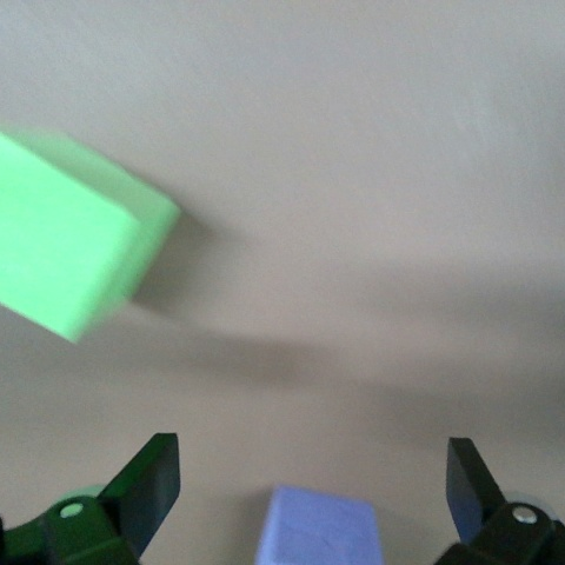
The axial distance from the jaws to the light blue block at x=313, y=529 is 0.08 m.
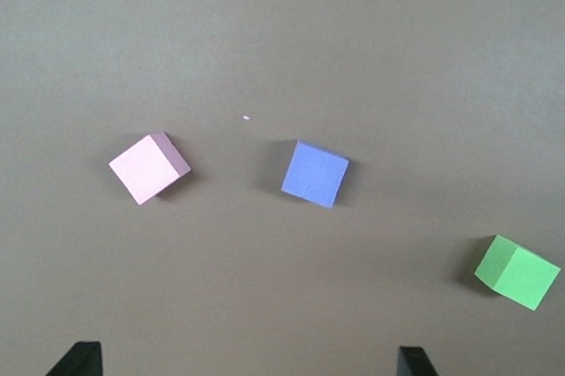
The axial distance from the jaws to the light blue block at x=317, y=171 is 0.41 m.
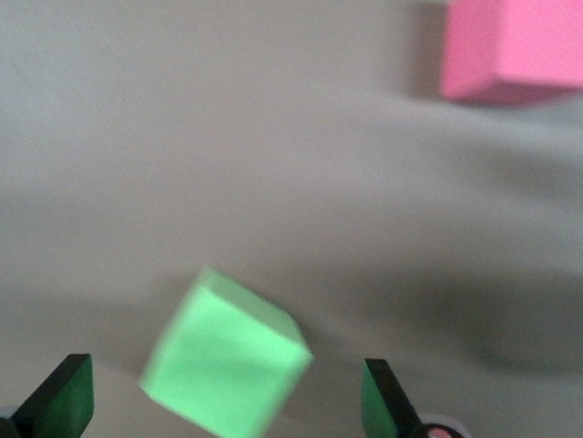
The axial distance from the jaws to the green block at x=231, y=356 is 0.06 m.
